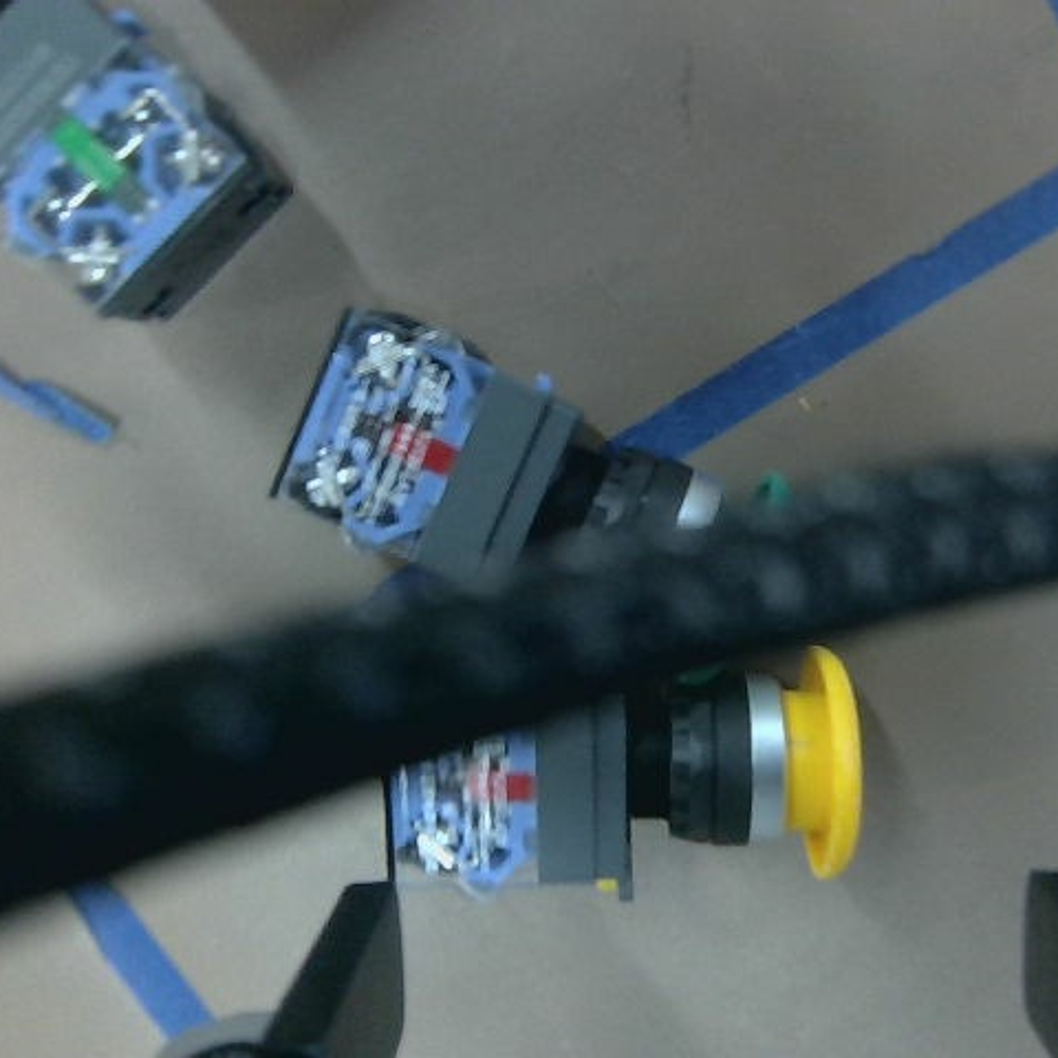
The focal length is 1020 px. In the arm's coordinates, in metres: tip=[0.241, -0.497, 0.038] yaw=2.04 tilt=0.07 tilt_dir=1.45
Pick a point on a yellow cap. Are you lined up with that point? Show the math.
Yellow cap: pixel (823, 761)
Going straight down, the gripper lands at: (692, 853)
Error right in the image ≈ 0.022 m
Error up in the image ≈ 0.017 m
Image right, in the arm's axes = (cos(yaw), sin(yaw)) = (cos(2.04), sin(2.04)) = (-0.452, 0.892)
Image up, in the arm's axes = (-sin(yaw), cos(yaw)) = (-0.892, -0.452)
Move = error right × image right + error up × image up = 0.022 × (-0.452, 0.892) + 0.017 × (-0.892, -0.452) = (-0.025, 0.012) m
Target = tip + move = (0.241, -0.497) + (-0.025, 0.012) = (0.216, -0.485) m
Distance to move = √((-0.025)² + 0.012²) = 0.028 m
Lined up (within 0.02 m)? 0.028 ≥ 0.02, so no
